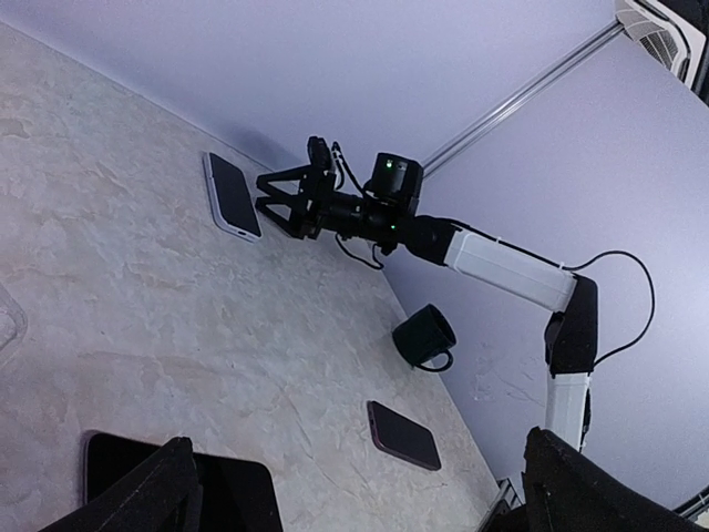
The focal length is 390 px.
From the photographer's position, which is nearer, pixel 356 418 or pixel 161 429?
pixel 161 429

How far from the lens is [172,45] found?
45.9 cm

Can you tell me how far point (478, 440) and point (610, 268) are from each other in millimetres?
470

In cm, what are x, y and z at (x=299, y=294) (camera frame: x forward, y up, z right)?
(52.2, -3.7, -7.5)

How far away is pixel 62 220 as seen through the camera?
0.837 ft

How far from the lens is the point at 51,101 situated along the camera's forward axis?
0.301 meters

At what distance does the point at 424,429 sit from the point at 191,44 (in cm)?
66.4

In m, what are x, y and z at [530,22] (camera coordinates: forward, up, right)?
(0.693, 0.541, 0.387)

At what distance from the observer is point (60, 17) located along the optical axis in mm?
332

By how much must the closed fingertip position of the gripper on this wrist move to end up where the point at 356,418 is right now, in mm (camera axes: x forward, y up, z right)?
(347, -129, -1)

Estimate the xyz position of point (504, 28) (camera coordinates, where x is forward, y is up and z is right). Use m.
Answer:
(0.686, 0.507, 0.317)

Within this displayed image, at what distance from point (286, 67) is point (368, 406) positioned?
533 millimetres

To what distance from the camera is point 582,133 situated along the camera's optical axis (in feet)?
2.617

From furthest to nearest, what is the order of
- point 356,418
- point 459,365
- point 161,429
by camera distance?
1. point 459,365
2. point 356,418
3. point 161,429

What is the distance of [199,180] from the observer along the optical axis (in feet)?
1.570

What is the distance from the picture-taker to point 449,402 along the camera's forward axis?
0.727 m

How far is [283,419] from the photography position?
1.121ft

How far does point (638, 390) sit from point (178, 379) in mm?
814

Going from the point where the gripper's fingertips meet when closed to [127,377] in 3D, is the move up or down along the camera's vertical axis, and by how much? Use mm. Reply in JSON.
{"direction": "down", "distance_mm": 27}

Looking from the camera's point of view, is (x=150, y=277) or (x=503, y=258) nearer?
(x=150, y=277)

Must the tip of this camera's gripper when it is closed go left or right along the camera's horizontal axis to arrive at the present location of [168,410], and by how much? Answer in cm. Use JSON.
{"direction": "left", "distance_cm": 13.6}

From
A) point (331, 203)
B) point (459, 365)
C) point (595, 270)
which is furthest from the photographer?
point (459, 365)

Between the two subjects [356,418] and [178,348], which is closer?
[178,348]

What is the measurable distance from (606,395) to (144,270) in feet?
2.707

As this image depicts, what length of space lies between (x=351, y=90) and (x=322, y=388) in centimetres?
53.3

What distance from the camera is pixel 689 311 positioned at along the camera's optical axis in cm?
60.0

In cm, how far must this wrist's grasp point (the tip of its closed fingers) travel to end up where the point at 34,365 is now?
21.4
